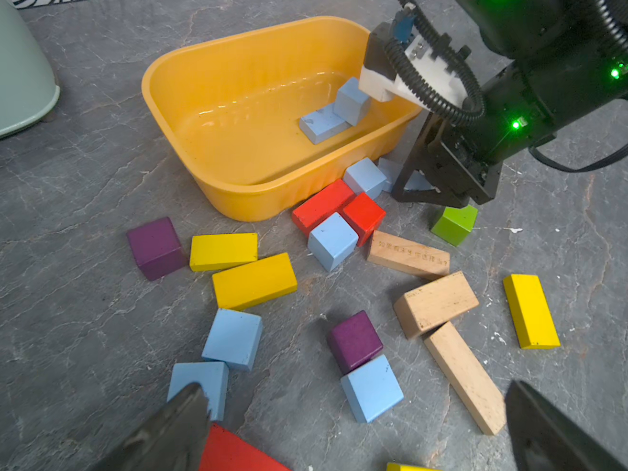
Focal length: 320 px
distance camera the cube
Report lengths in cm. Answer in a sentence. The cube lies at roughly 21.4 cm from the camera.
Quick check: width of the cube (cm)? Answer in a sentence. To grasp the cube, the gripper must open about 3.5 cm.
What's the range from the camera to the yellow tray (cm)? Answer in a sentence. The yellow tray sits 32.8 cm from the camera.
